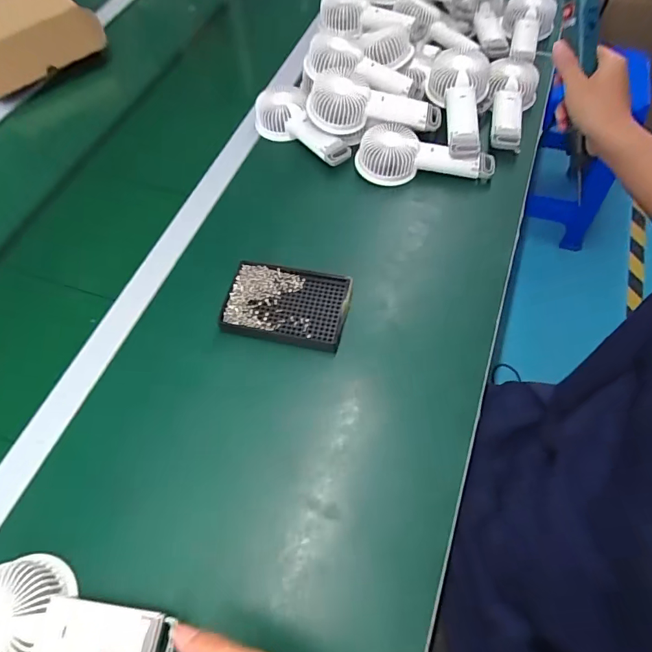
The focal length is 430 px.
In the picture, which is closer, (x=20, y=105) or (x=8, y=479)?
(x=8, y=479)

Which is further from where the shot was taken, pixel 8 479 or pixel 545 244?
pixel 545 244

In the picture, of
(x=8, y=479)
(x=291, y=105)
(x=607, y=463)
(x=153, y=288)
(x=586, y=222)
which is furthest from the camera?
(x=586, y=222)

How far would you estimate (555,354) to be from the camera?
1.43m

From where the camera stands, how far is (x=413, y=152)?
57.3 centimetres

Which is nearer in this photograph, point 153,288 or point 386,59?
point 153,288

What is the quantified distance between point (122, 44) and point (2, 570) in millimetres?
1217

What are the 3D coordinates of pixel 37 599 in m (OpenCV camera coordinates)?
(-0.235, 0.223, 0.347)

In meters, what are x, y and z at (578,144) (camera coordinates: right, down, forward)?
(0.313, -0.226, 0.533)

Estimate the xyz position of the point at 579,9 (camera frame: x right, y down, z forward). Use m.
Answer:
(0.289, -0.362, 0.489)

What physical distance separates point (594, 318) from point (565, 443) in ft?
3.96

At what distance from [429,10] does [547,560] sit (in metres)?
0.78

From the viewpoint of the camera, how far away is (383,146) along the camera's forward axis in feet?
1.92

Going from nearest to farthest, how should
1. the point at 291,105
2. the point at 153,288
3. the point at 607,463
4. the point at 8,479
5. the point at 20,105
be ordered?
the point at 607,463 < the point at 8,479 < the point at 153,288 < the point at 291,105 < the point at 20,105

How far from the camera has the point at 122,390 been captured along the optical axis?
47.8 centimetres

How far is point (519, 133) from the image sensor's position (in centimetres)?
59.5

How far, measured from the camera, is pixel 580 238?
135.0 centimetres

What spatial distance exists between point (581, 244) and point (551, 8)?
0.81 meters

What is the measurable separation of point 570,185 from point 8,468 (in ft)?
4.78

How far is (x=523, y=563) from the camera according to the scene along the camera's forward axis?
1.372 feet

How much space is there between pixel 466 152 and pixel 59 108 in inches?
29.99

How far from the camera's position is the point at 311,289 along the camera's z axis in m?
0.50

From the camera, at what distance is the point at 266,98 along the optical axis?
0.63 meters
